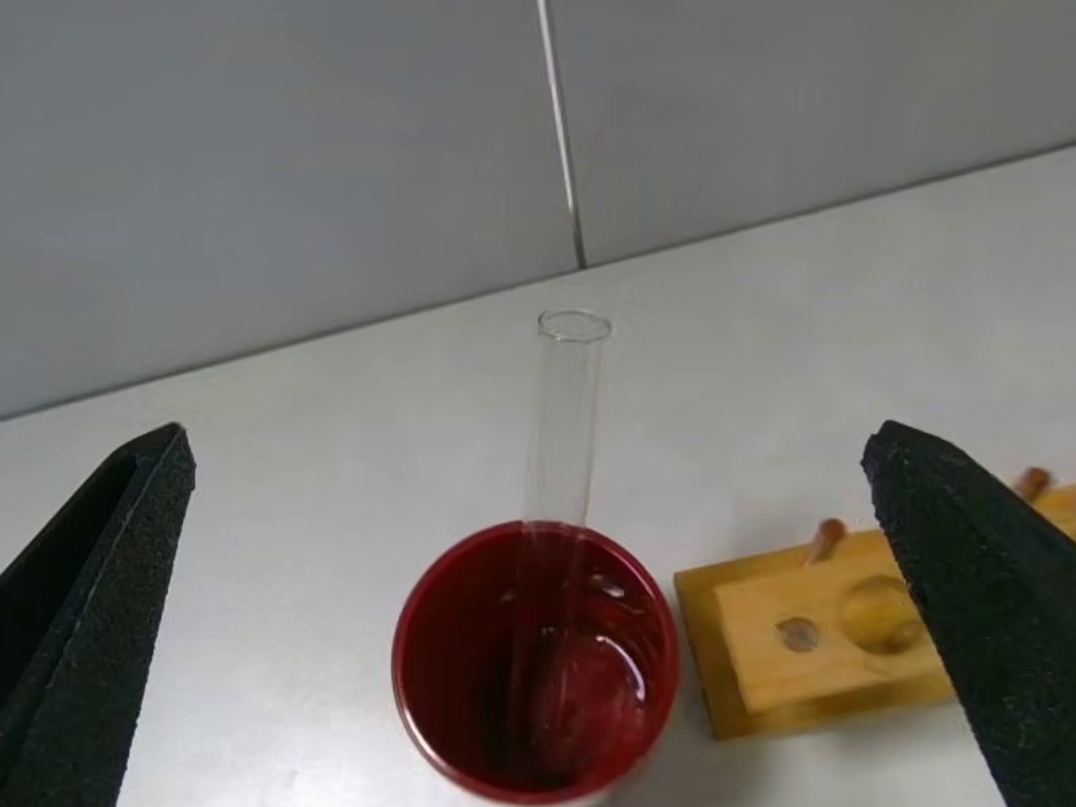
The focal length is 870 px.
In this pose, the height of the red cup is 0.09 metres.
